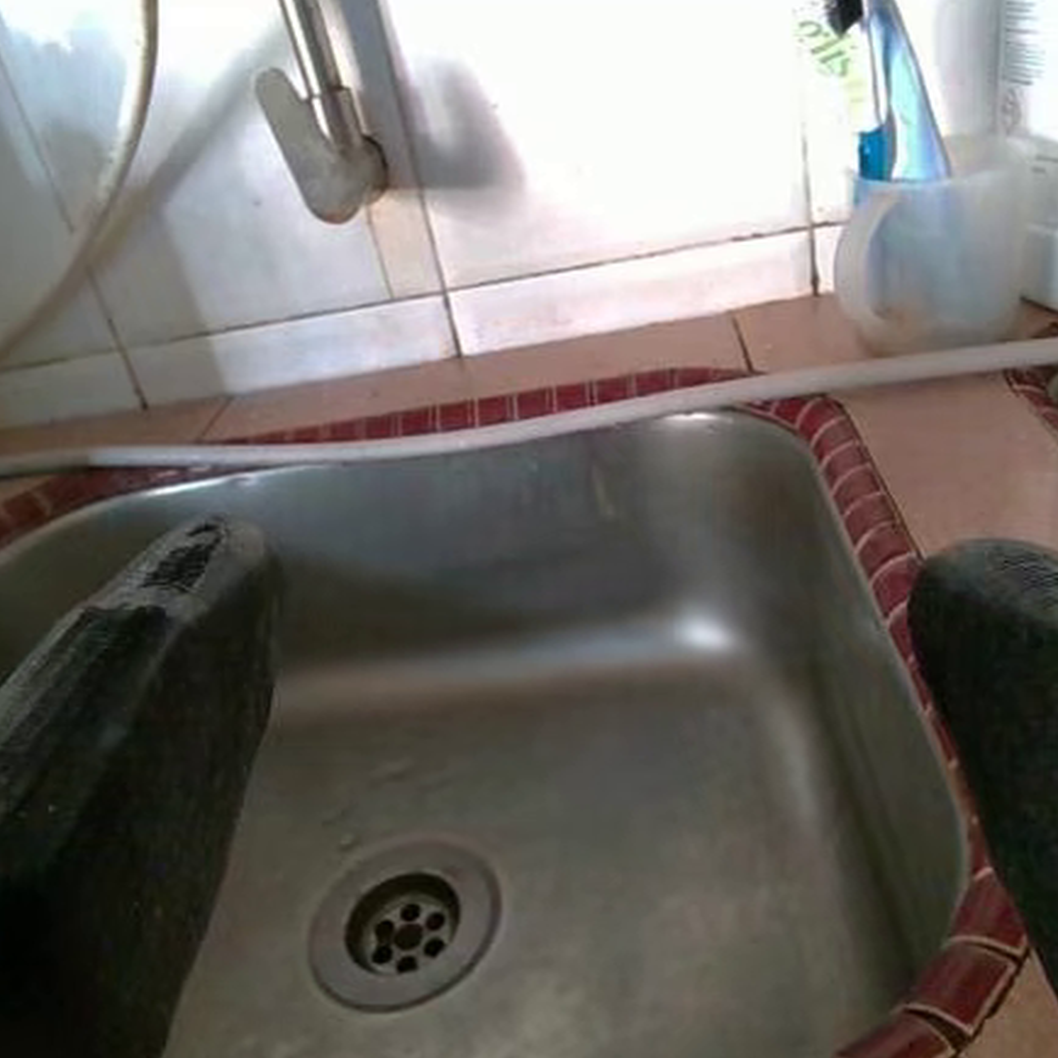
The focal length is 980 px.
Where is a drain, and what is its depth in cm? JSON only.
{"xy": [405, 925], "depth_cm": 42.4}
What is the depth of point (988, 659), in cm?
8.6
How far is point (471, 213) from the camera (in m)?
0.502
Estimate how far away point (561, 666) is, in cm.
51.3
